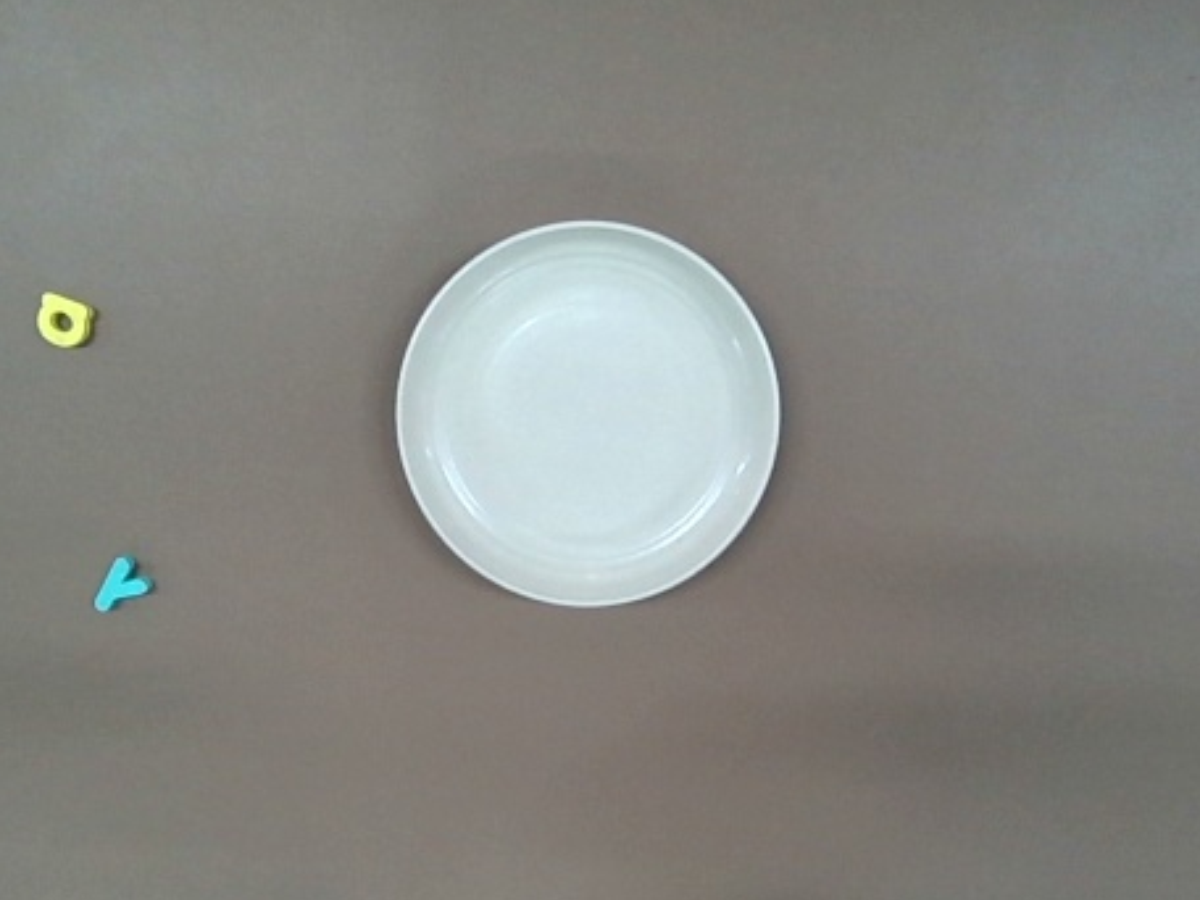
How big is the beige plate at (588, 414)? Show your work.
Actual size ≈ 19.9 cm
Edges: (588, 222), (588, 609)
Size in pixels = 609 − 222 = 387 px
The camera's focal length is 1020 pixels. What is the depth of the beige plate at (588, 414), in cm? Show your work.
Depth = focal length × actual size ÷ size in pixels = 1020 × 19.9 ÷ 387 = 52.4 cm
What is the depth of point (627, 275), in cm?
52.0
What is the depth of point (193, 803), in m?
0.612
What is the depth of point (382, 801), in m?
0.610
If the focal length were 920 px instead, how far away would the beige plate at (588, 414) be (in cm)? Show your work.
Depth = focal length × actual size ÷ size in pixels = 920 × 19.9 ÷ 387 = 47.3 cm
